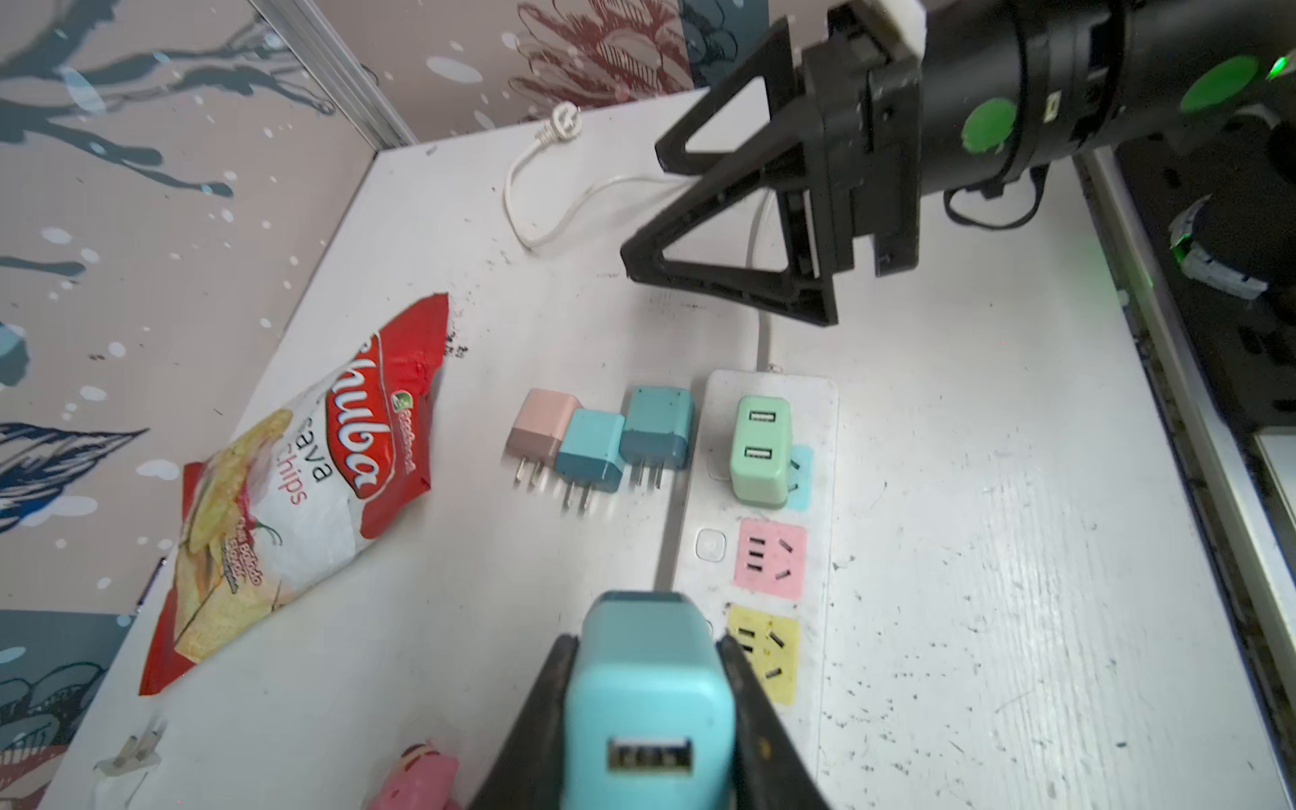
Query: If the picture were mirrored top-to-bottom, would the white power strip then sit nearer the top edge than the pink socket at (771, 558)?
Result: no
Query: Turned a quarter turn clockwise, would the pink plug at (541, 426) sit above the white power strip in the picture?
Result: yes
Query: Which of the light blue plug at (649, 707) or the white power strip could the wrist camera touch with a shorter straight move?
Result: the light blue plug
